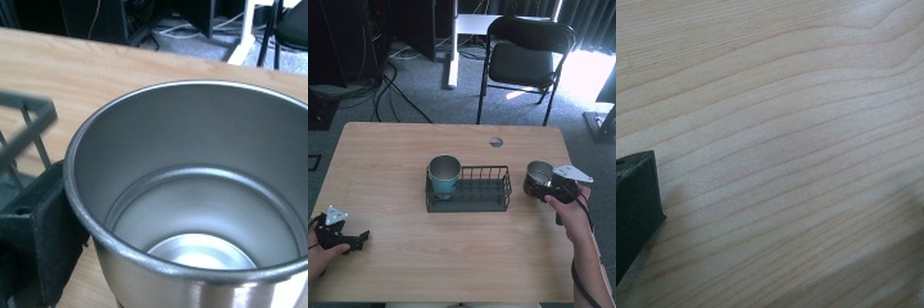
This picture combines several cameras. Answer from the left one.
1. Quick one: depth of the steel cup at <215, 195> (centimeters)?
13.4
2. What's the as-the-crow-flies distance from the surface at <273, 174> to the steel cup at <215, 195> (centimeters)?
2.8
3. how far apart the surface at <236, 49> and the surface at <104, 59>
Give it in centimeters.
143.2
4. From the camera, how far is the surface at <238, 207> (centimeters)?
13.1
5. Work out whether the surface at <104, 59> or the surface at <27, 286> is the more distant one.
surface at <104, 59>
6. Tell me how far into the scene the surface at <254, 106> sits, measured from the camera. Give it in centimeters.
10.7
